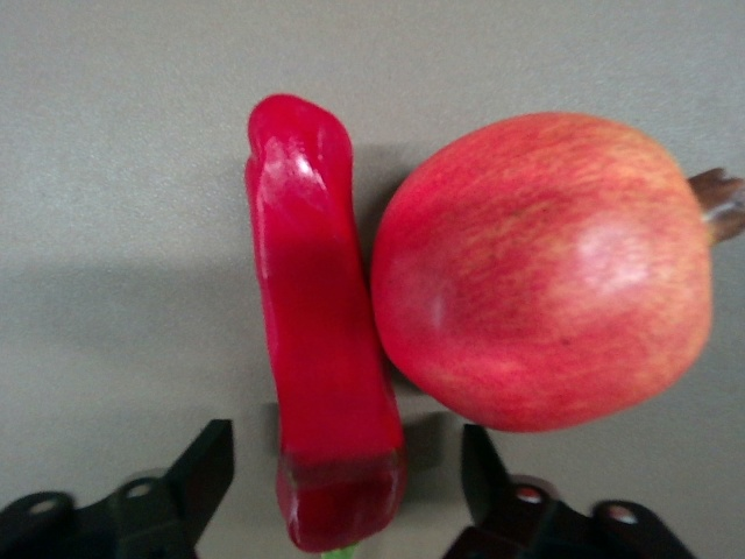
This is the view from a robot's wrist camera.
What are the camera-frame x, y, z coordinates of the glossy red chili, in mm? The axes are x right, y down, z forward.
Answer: (-9, 51, 127)
